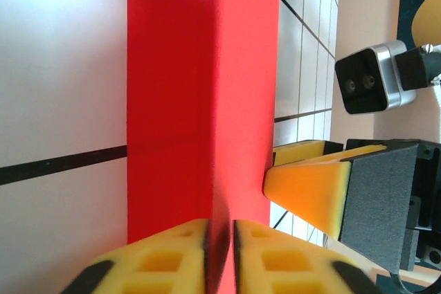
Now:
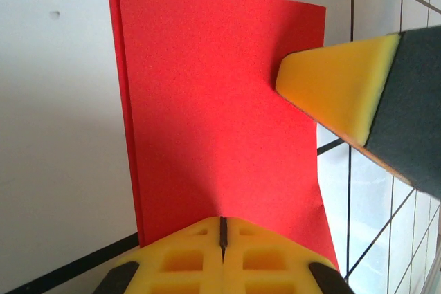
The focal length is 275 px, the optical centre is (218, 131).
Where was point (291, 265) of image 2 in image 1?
on the gripper
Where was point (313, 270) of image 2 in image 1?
on the gripper
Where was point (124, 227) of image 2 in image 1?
[105, 139]
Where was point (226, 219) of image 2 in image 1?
on the gripper
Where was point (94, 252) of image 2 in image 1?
[82, 152]
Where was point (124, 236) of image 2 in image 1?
[103, 147]
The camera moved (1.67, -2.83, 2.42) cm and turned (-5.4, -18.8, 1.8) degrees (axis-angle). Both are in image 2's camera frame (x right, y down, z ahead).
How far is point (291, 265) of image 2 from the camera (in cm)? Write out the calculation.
Same point in image 1: it moves with the camera, so can't triangulate
Estimated depth ≈ 6.3 cm
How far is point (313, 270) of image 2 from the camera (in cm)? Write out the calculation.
Same point in image 1: it moves with the camera, so can't triangulate
Estimated depth ≈ 6.0 cm
